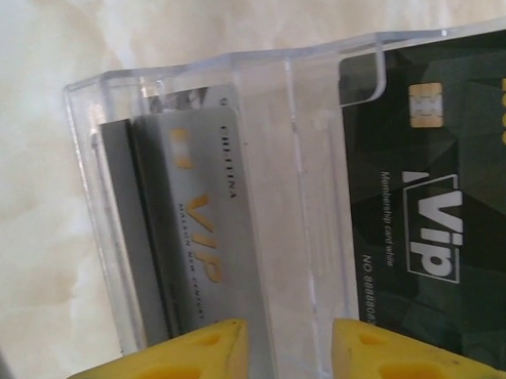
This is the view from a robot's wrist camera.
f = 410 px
- A person stands across from the camera looking straight at it. To that person, is the black card near [453, 192] on the right or left side of the silver card near [201, 243]?
- Left
- If a text caption were centered exactly between the silver card near [201, 243] and the black card near [453, 192], on which side of the caption would the silver card near [201, 243] be: left or right?
- Left
